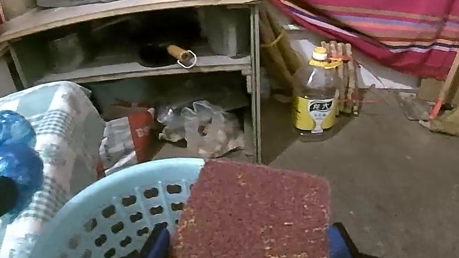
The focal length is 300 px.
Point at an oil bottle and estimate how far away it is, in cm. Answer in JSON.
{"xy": [315, 83], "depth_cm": 99.4}
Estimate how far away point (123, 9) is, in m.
0.64
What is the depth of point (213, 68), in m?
0.80
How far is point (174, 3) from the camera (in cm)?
64.0
